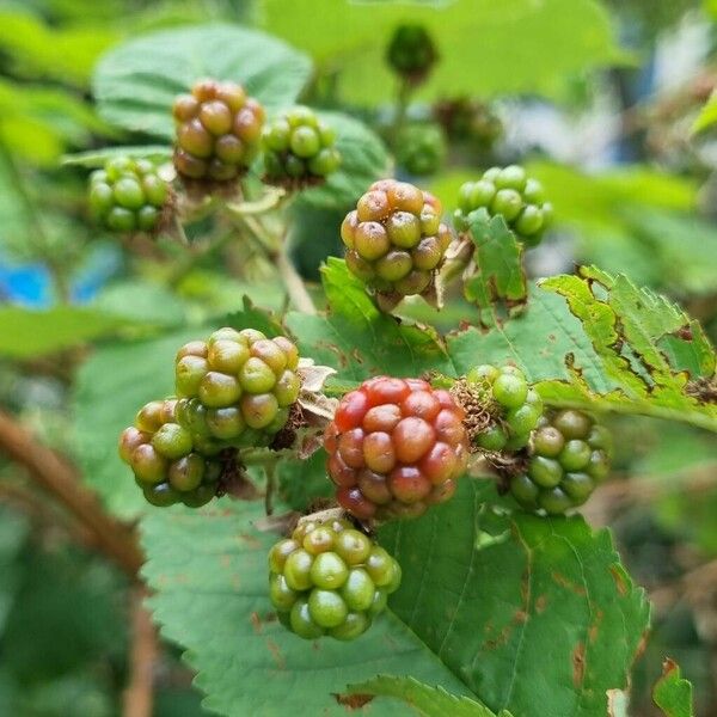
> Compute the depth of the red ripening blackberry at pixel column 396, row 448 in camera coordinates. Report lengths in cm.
16.5 centimeters
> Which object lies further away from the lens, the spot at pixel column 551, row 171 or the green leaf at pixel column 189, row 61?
the spot at pixel column 551, row 171
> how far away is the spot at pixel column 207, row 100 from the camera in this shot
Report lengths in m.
0.207 meters
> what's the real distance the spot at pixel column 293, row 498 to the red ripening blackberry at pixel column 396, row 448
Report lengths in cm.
3.5 centimeters
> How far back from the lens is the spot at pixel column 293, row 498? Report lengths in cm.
19.7 centimeters
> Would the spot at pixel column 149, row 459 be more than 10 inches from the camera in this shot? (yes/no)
no
